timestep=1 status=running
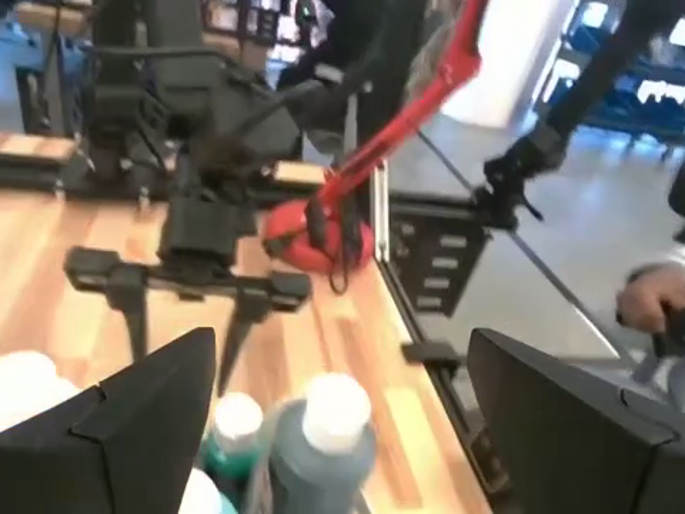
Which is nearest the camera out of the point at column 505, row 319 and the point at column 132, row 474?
point at column 132, row 474
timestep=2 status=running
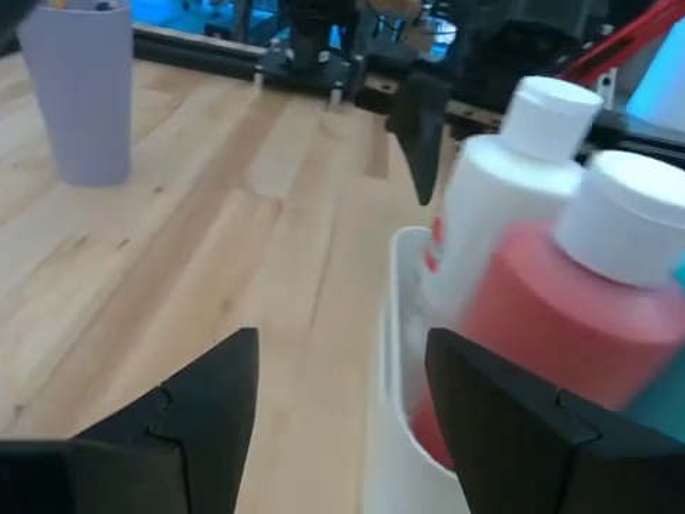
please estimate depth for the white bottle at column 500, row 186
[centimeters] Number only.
16.9
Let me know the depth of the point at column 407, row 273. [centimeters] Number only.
23.2
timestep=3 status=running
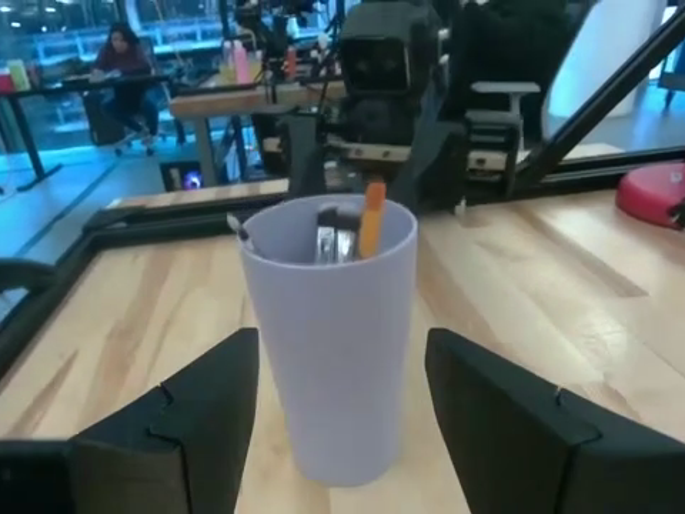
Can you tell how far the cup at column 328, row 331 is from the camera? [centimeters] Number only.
18.3
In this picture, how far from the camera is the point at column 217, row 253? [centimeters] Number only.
48.9
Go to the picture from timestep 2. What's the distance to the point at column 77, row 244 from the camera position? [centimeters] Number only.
30.2
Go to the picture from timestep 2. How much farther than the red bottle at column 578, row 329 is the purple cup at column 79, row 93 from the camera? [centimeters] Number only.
19.9
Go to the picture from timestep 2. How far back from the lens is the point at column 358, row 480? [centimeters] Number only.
21.4
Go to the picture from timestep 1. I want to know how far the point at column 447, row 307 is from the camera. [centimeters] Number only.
86.0
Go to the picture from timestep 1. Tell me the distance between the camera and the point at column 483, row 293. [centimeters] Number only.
227.9
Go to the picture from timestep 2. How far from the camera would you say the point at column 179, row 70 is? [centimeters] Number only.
62.2
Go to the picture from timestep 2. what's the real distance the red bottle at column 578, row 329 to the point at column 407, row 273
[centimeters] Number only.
12.2
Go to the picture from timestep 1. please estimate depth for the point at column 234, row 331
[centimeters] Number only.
35.0
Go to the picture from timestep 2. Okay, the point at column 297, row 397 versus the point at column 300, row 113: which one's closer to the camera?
point at column 297, row 397
